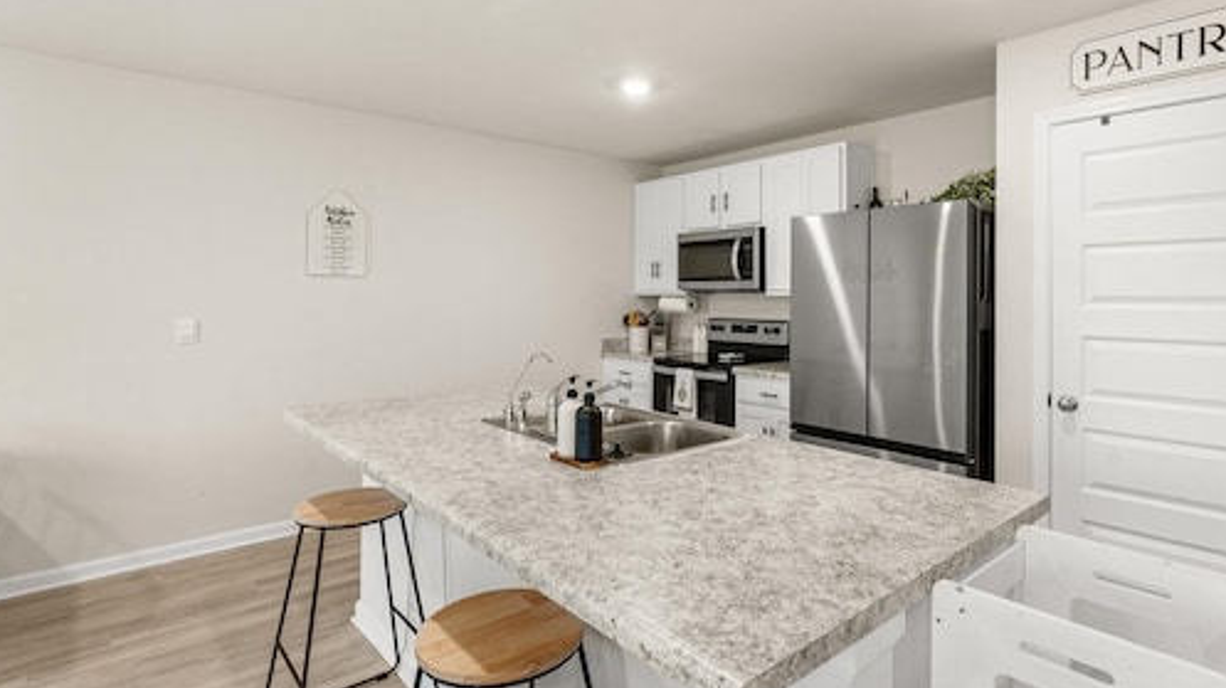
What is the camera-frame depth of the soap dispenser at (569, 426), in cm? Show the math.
Edge pixels: (571, 383), (562, 459)
Actual span parallel to the image plane: about 20.5 cm
Span in the image = sqrt((571 - 562)^2 + (459 - 383)^2) = 77 px
Focal length: about 680 px
Distance from the camera = focal length * actual span / span in the image = 680 * 20.5 / 77 = 181.0 cm
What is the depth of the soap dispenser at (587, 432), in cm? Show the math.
Edge pixels: (589, 391), (588, 463)
Actual span parallel to the image plane: about 18.9 cm
Span in the image = sqrt((589 - 588)^2 + (463 - 391)^2) = 72 px
Distance from the camera = focal length * actual span / span in the image = 680 * 18.9 / 72 = 178.5 cm
